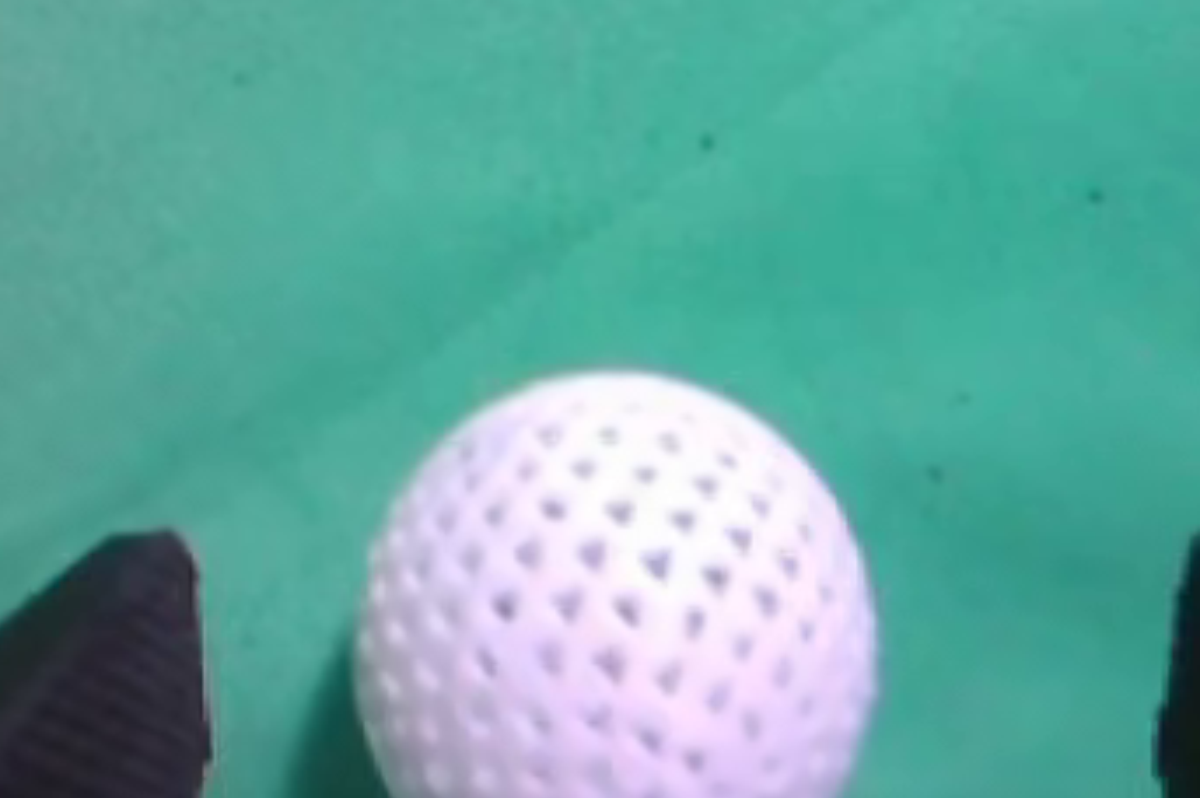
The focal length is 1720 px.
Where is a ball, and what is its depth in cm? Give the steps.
Position in the image: (617, 645)
Edge pixels: (358, 651), (876, 651)
Size in the image = 876 - 358 = 518 px
Real size ≈ 3.9 cm
Depth = focal length · real size / size in the image = 1720 · 3.9 / 518 = 12.9 cm
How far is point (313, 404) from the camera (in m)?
0.157
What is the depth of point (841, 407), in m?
0.162
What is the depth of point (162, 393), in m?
0.156
